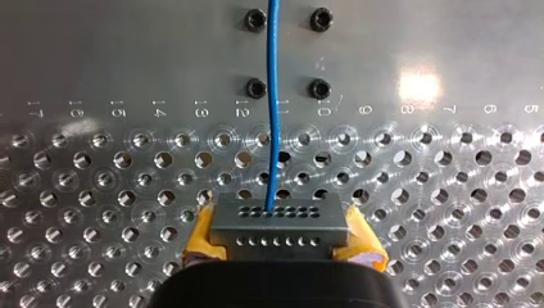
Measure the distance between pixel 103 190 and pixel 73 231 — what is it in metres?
0.03

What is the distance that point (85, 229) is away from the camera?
203 mm

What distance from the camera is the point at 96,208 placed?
0.657 feet

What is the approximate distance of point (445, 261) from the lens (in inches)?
8.22

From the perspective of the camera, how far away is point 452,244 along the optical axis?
0.21 m

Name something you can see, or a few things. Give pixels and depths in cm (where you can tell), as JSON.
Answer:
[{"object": "plain metal strip", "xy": [141, 58], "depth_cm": 18.2}, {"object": "blue cable", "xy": [276, 104]}, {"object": "connector", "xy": [279, 222]}, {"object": "perforated counter", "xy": [82, 186], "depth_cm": 19.7}]

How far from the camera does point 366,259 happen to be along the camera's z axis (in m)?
0.11

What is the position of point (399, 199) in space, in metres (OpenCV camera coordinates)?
(0.066, 0.018, 0.201)

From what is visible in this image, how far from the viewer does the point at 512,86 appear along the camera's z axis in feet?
0.61

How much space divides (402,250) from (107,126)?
165 millimetres

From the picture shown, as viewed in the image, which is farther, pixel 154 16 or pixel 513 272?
pixel 513 272

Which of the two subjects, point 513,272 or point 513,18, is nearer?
point 513,18

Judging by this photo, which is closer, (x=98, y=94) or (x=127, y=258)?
(x=98, y=94)

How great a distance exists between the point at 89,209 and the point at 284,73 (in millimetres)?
122

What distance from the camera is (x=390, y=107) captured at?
0.617 feet

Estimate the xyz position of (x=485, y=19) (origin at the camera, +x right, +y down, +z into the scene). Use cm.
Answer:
(9.8, -6.7, 17.8)

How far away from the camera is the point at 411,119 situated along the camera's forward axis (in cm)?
19.0

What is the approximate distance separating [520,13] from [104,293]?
0.25 m
